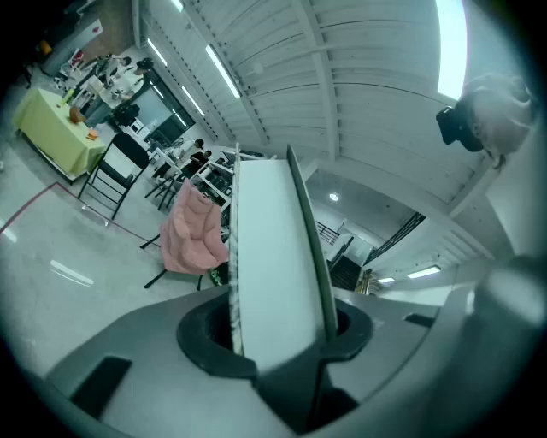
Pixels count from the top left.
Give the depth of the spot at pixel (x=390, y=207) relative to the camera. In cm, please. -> About 465.2 cm
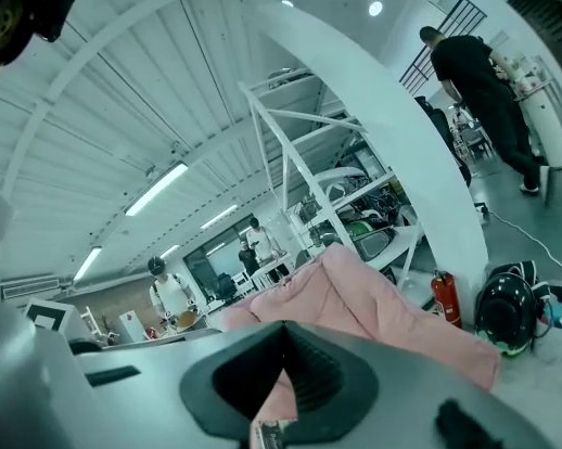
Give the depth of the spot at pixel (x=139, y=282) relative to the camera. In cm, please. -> About 421.1 cm
